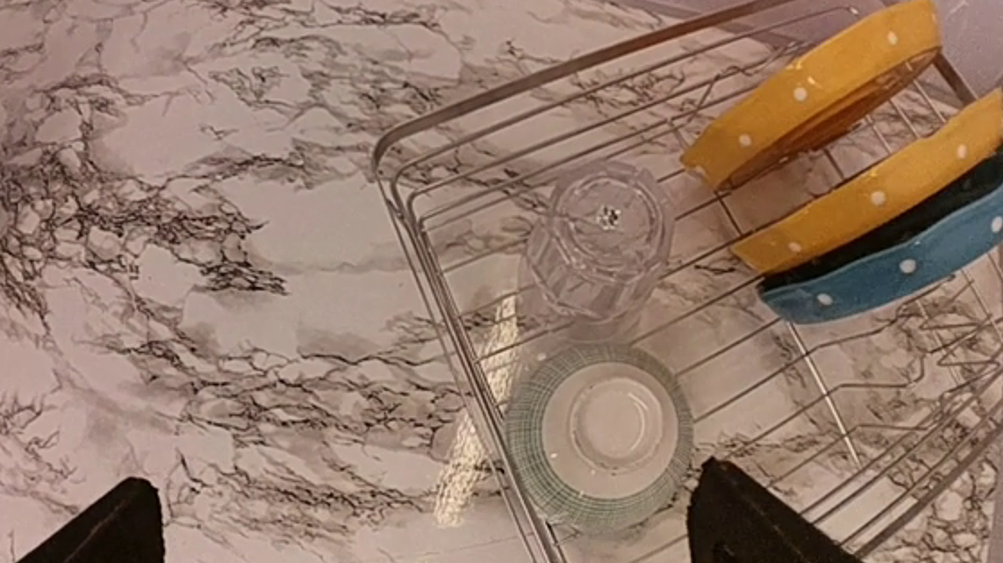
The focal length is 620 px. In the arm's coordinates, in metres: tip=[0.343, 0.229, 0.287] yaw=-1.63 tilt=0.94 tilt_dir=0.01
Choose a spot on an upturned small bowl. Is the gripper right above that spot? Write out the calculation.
Upturned small bowl: at (601, 434)
Going straight down, the gripper lands at: (462, 510)
Offset right in the image ≈ 0.070 m
Offset up in the image ≈ 0.032 m
Image right, in the arm's axes = (cos(yaw), sin(yaw)) = (cos(-1.63), sin(-1.63)) = (-0.059, -0.998)
Image up, in the arm's axes = (-sin(yaw), cos(yaw)) = (0.998, -0.059)
Move = offset right × image right + offset up × image up = 0.070 × (-0.059, -0.998) + 0.032 × (0.998, -0.059) = (0.028, -0.072) m
Target = tip + move = (0.343, 0.229) + (0.028, -0.072) = (0.371, 0.157) m
Length of the move = √(0.028² + (-0.072)²) = 0.077 m
Lined up (within 0.02 m)? 0.077 ≥ 0.02, so no
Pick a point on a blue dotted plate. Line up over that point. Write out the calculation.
Blue dotted plate: at (889, 260)
Going straight down, the gripper lands at: (462, 510)
Offset right in the image ≈ 0.195 m
Offset up in the image ≈ 0.079 m
Image right, in the arm's axes = (cos(yaw), sin(yaw)) = (cos(-1.63), sin(-1.63)) = (-0.059, -0.998)
Image up, in the arm's axes = (-sin(yaw), cos(yaw)) = (0.998, -0.059)
Move = offset right × image right + offset up × image up = 0.195 × (-0.059, -0.998) + 0.079 × (0.998, -0.059) = (0.067, -0.199) m
Target = tip + move = (0.343, 0.229) + (0.067, -0.199) = (0.410, 0.030) m
Length of the move = √(0.067² + (-0.199)²) = 0.210 m
Already lined up (within 0.02 m)? 0.210 ≥ 0.02, so no
